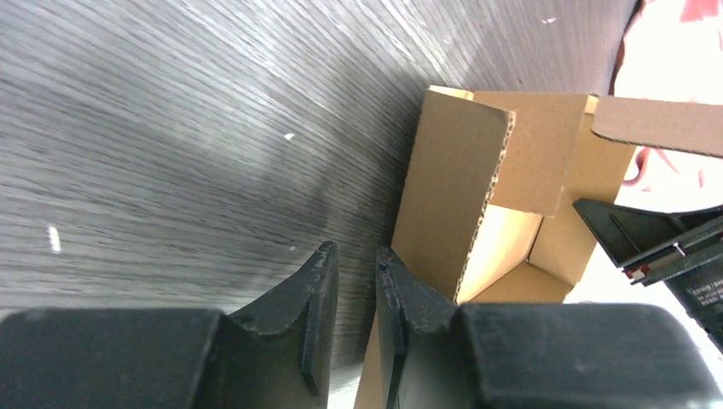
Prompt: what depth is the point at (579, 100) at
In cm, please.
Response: 15.4 centimetres from the camera.

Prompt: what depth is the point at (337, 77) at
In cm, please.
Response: 13.2 centimetres from the camera.

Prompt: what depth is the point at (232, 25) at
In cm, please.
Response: 9.9 centimetres from the camera.

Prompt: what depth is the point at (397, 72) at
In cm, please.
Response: 15.4 centimetres from the camera.

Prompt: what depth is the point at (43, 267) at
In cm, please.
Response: 8.7 centimetres from the camera.

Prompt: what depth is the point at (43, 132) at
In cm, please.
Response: 7.8 centimetres from the camera.

